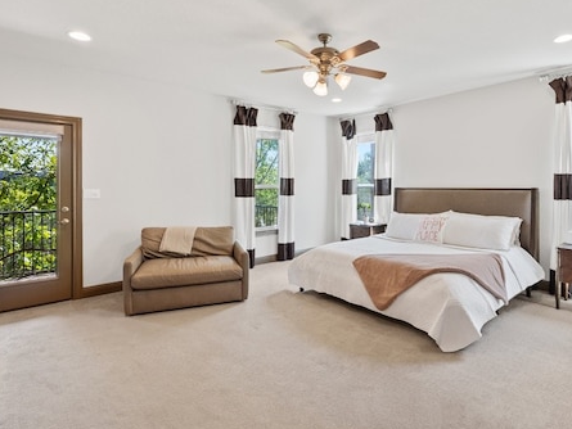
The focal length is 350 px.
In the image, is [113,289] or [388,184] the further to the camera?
[388,184]

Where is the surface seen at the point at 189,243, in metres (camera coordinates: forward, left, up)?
(4.37, 1.12, -0.33)

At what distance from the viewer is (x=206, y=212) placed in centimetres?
518

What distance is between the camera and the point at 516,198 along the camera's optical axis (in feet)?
12.8

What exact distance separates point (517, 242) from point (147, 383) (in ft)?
13.0

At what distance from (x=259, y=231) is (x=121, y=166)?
88.8 inches

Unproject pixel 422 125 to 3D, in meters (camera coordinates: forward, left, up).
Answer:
(5.04, -2.09, 1.37)

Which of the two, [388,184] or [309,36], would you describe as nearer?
[309,36]

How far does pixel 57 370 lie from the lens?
8.82ft

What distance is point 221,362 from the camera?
8.73 ft

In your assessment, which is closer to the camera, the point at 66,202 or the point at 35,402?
the point at 35,402

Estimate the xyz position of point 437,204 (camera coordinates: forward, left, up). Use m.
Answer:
(4.73, -2.17, 0.14)

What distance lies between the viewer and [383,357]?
2.61 m

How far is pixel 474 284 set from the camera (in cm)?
283

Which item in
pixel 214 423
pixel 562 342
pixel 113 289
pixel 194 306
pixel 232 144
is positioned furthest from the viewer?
pixel 232 144

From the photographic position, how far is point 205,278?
12.4ft

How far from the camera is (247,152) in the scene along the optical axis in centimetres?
533

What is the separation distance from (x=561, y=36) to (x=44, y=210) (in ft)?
17.6

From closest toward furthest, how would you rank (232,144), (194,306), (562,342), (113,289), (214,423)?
(214,423)
(562,342)
(194,306)
(113,289)
(232,144)

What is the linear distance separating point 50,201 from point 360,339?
141 inches

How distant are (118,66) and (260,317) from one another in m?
3.13

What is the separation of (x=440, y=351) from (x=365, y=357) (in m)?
0.59

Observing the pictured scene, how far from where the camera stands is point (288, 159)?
19.0 ft
